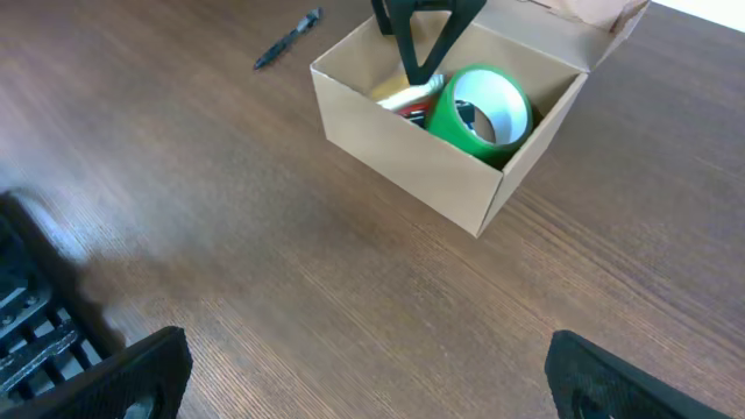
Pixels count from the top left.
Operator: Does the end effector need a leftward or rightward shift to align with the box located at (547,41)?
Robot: Right, that's it.
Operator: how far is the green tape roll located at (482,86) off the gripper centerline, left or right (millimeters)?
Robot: Looks like 108mm to the right.
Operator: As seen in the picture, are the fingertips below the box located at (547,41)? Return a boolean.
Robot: True.
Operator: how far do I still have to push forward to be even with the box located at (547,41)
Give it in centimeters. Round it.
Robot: Roughly 30cm.
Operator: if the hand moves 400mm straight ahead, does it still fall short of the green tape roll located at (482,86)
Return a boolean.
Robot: false
